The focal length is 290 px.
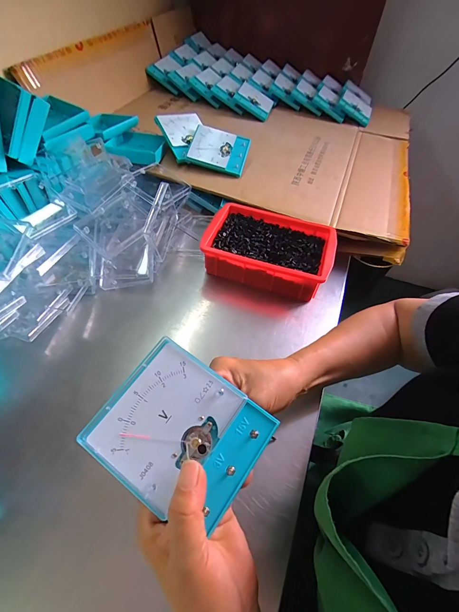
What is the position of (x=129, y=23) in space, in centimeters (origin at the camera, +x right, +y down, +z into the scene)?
(-24.7, -69.7, 71.7)

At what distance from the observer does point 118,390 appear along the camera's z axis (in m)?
0.225

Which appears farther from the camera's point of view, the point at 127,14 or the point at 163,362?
the point at 127,14

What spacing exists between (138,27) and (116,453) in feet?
3.169

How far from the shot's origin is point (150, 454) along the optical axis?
21.0cm

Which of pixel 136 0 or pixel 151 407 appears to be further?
pixel 136 0

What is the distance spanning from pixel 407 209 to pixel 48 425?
666 millimetres

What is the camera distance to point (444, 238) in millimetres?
1295

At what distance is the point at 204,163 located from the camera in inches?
22.07

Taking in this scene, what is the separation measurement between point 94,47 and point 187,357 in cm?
76.1

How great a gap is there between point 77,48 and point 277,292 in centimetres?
65.8

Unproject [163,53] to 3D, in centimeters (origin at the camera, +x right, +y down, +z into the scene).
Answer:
(-18.0, -69.1, 79.4)

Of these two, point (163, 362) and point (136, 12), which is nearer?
point (163, 362)

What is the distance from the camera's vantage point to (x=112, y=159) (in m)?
0.514

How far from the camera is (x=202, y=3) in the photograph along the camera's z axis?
871 mm

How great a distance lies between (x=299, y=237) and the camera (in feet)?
1.653

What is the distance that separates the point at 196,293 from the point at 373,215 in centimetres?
34.9

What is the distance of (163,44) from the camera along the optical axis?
0.791 m

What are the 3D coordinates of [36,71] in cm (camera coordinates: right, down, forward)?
(-36.4, -44.1, 54.6)

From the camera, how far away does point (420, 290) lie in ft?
4.955

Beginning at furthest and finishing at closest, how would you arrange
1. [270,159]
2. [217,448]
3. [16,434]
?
1. [270,159]
2. [16,434]
3. [217,448]

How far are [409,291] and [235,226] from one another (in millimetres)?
1388

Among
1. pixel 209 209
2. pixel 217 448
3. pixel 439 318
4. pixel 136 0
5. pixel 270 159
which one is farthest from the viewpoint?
pixel 136 0
